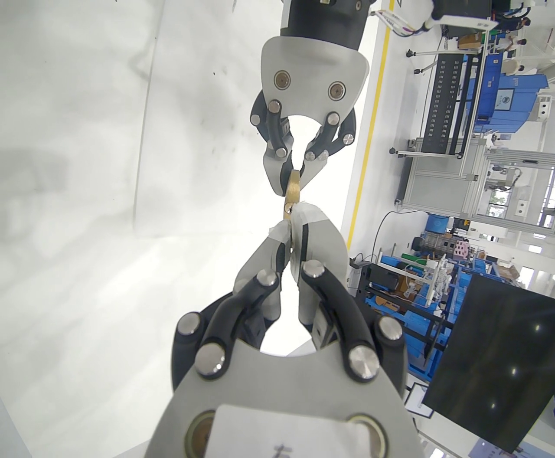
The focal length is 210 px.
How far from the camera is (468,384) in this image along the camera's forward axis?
158.3cm

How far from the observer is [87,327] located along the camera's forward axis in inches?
8.23

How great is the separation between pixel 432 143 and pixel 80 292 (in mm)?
3010

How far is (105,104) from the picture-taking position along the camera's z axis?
0.177 meters

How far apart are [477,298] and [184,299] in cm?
220.9

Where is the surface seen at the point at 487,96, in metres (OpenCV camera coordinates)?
(2.118, -1.254, 1.877)

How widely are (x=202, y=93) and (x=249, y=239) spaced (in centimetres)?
20.5

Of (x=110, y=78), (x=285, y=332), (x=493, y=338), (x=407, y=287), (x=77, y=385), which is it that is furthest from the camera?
(x=407, y=287)

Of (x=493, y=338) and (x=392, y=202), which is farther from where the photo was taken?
(x=392, y=202)

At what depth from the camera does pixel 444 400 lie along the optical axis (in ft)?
5.573

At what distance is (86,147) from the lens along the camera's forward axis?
0.176m

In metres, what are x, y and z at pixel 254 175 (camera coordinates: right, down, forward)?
(-0.033, -0.068, 0.304)

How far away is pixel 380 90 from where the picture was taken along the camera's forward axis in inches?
80.52

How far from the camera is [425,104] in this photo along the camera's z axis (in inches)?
123.95

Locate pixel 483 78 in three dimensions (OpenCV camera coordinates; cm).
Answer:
(210.1, -145.2, 187.9)

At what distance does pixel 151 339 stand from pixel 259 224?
216mm

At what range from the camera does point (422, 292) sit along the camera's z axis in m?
2.777

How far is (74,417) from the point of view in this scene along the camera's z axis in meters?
0.216

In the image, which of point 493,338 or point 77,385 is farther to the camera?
point 493,338

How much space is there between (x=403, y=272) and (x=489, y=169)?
1.681 metres

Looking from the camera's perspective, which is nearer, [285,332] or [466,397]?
[285,332]

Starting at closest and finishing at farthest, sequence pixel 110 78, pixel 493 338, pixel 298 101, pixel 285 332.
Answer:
pixel 298 101 → pixel 110 78 → pixel 285 332 → pixel 493 338

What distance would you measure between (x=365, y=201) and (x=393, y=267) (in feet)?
3.885
